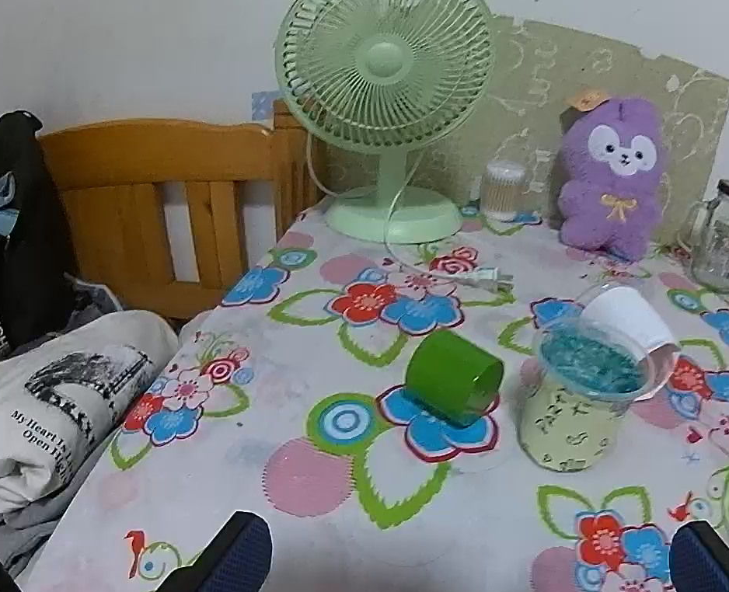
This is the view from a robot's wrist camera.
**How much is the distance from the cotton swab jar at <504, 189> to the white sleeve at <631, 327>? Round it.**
About 35 centimeters.

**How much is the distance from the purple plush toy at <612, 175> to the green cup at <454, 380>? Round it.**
About 39 centimeters.

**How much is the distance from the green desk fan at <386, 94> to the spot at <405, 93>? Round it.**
About 2 centimeters.

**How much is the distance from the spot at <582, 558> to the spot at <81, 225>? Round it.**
About 96 centimeters.

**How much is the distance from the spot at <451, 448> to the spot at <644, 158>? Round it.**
About 46 centimeters.

